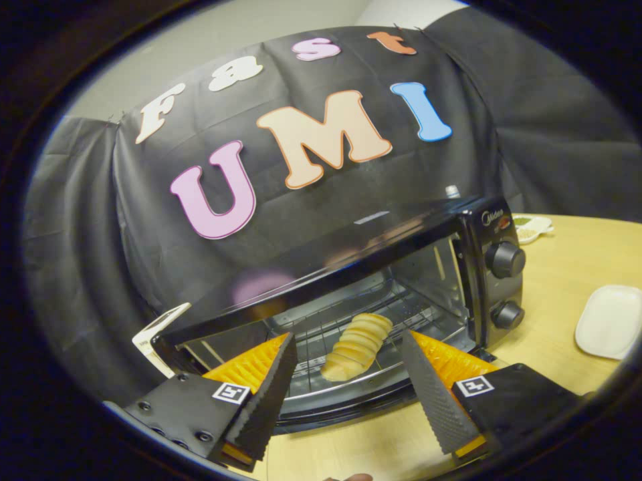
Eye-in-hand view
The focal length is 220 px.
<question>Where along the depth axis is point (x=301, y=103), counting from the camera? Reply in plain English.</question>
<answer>From the viewpoint of this photo, point (x=301, y=103) is 584 mm away.</answer>
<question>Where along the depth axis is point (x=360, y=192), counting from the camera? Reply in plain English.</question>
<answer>From the viewpoint of this photo, point (x=360, y=192) is 630 mm away.</answer>
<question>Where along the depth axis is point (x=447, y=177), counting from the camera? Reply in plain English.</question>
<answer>From the viewpoint of this photo, point (x=447, y=177) is 651 mm away.</answer>
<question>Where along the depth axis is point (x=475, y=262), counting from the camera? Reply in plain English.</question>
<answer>From the viewpoint of this photo, point (x=475, y=262) is 154 mm away.</answer>
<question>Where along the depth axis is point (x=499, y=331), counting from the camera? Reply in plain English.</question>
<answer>From the viewpoint of this photo, point (x=499, y=331) is 165 mm away.</answer>
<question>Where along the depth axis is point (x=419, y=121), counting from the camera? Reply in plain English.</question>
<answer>From the viewpoint of this photo, point (x=419, y=121) is 608 mm away.</answer>
